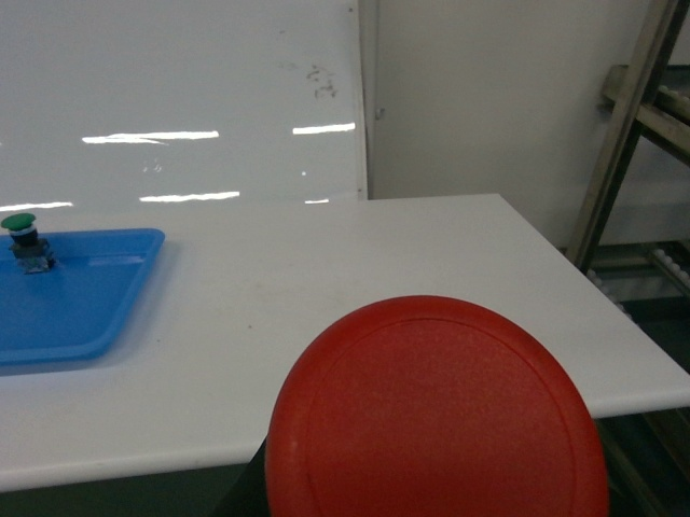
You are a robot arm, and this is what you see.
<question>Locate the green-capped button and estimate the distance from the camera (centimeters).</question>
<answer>(19, 227), 54 cm</answer>
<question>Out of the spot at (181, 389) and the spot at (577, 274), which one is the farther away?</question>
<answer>The spot at (577, 274).</answer>
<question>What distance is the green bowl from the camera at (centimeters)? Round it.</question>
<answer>Green bowl not found.</answer>
